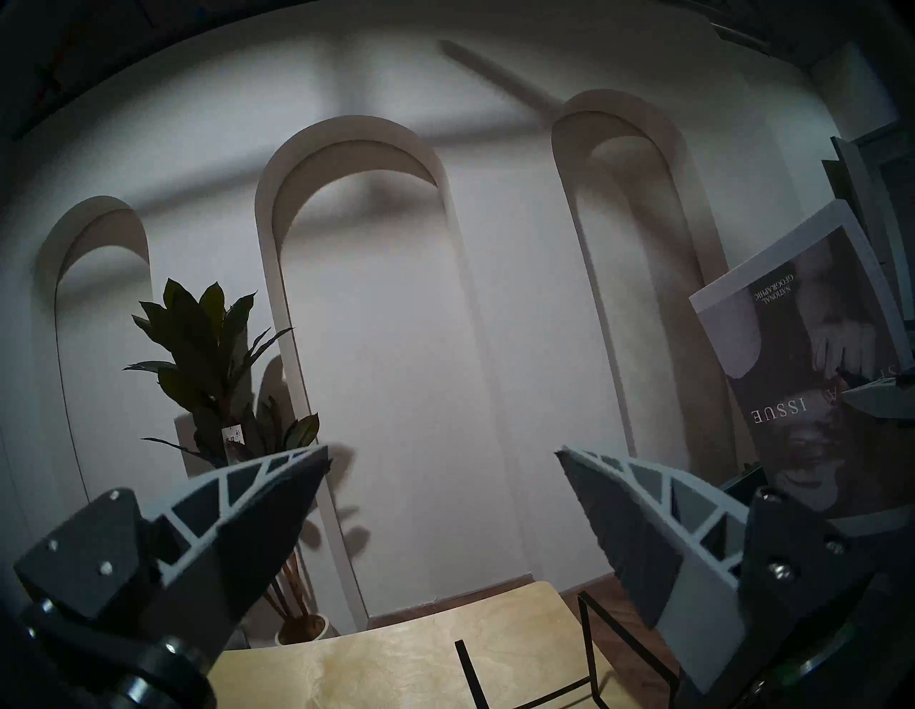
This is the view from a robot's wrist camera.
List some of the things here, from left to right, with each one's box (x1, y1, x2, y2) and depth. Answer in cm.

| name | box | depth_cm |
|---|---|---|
| green potted plant | [125, 279, 320, 467] | 101.0 |
| green potted plant | [263, 550, 338, 646] | 116.6 |

